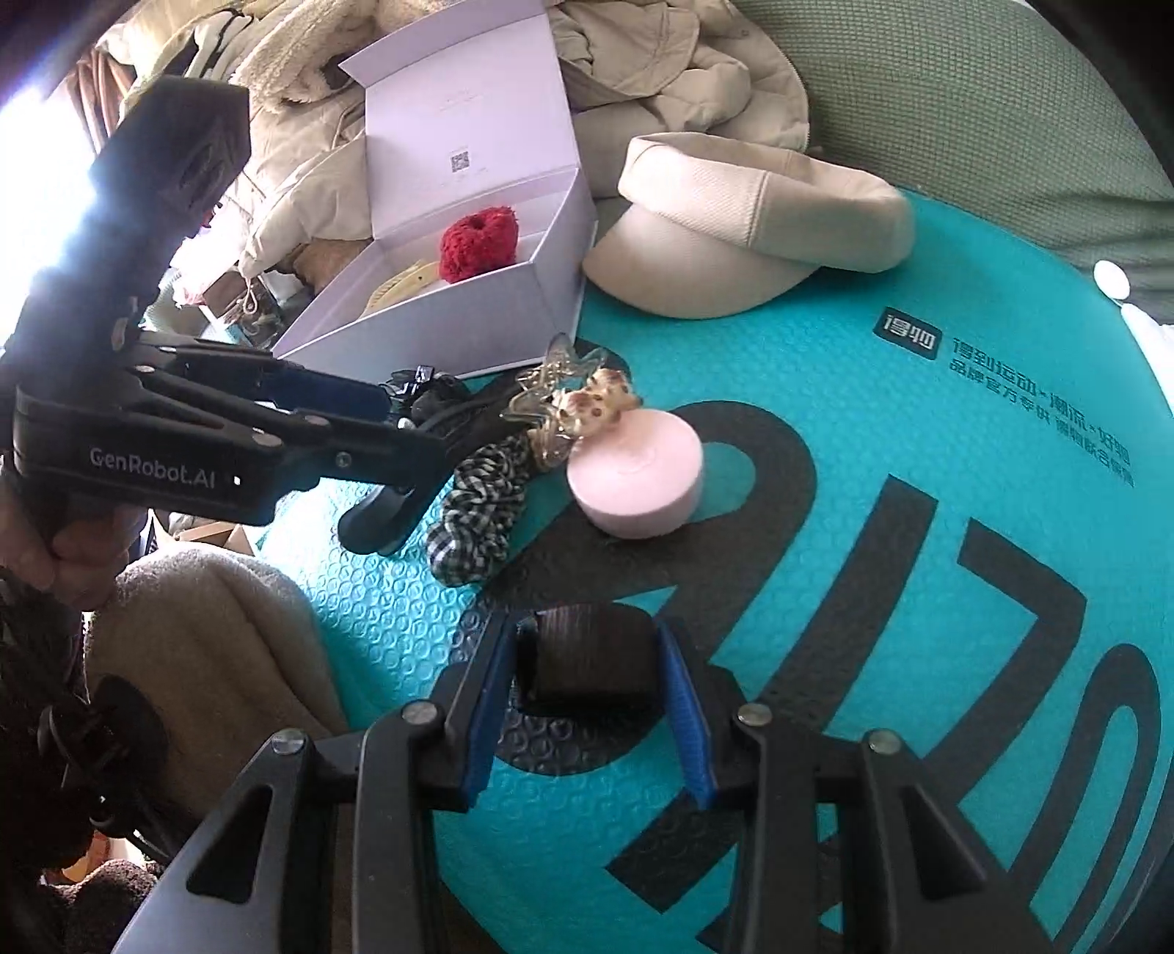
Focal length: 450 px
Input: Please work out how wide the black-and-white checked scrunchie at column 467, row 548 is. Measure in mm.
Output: 28 mm
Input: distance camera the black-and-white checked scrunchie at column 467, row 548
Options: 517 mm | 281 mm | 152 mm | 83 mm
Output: 152 mm
